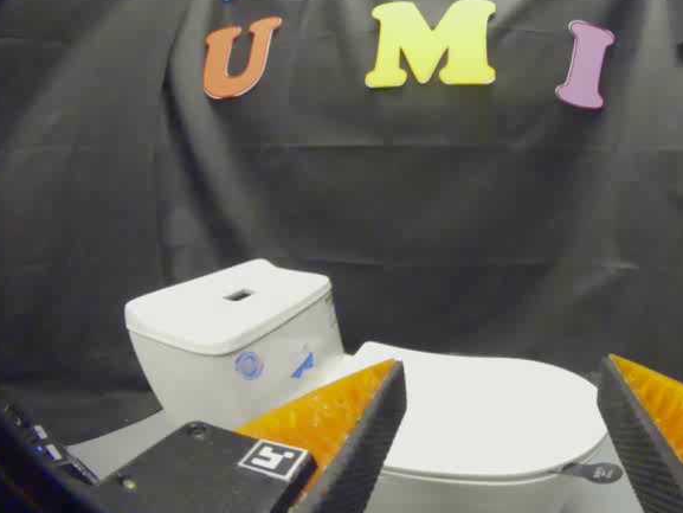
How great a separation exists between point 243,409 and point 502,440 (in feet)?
1.154

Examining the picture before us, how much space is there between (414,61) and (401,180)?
41.0 cm

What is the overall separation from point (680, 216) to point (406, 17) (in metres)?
1.075

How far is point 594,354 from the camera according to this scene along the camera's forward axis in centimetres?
99.3

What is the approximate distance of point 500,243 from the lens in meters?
1.053

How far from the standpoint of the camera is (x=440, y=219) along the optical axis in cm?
109.2

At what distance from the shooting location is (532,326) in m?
1.093

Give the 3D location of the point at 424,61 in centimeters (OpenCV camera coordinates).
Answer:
(19.2, -64.0, 95.2)

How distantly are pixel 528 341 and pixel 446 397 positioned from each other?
2.289ft

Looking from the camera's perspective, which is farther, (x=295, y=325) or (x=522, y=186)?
(x=522, y=186)

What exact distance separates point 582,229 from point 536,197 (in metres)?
0.183

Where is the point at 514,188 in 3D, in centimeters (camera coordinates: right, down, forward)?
(48.5, -22.1, 98.7)

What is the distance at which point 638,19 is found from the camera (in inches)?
26.04

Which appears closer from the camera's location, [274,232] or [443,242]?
[443,242]

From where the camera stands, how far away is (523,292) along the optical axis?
1.073 m

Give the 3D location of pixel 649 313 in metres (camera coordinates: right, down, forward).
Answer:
(0.879, 0.231, 0.851)

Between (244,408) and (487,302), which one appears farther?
(487,302)

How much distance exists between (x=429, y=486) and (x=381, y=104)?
3.458 feet

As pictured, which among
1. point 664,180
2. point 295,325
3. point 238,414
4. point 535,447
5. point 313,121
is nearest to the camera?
point 535,447

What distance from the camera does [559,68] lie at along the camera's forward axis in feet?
2.686

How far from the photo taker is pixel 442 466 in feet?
1.333

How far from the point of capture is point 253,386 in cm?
48.9

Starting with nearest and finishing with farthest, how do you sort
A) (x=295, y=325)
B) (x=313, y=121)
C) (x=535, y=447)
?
(x=535, y=447), (x=295, y=325), (x=313, y=121)
